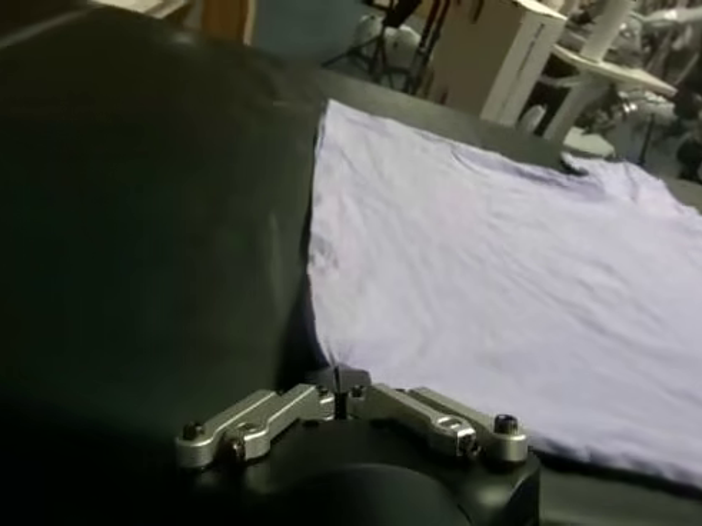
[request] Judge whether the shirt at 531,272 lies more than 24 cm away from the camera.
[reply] yes
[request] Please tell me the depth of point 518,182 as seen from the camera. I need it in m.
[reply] ~0.545 m
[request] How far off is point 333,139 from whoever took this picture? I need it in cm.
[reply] ~48.4 cm
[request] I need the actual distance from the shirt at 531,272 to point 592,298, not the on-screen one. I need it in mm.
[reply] ~53 mm
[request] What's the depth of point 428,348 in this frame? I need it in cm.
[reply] ~30.1 cm
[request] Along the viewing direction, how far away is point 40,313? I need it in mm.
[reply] ~231 mm
